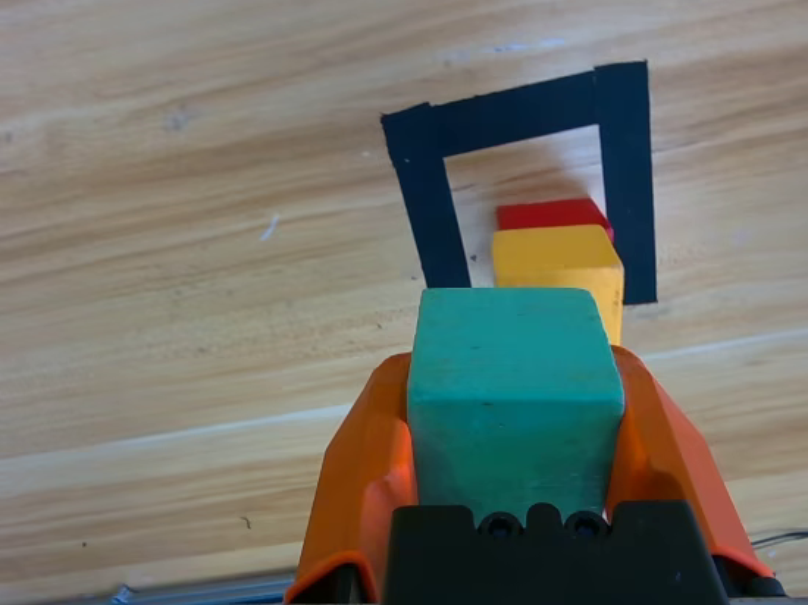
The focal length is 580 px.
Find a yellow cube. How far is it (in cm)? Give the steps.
Location: (566, 257)
Opposite edges: (497, 284), (622, 284)
Size in the image = 622 - 497 = 125 px
Real size: about 3.7 cm
Depth = focal length * real size / size in the image = 580 * 3.7 / 125 = 17.2 cm
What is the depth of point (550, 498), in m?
0.12
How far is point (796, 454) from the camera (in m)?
0.31
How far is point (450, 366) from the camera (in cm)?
11.3
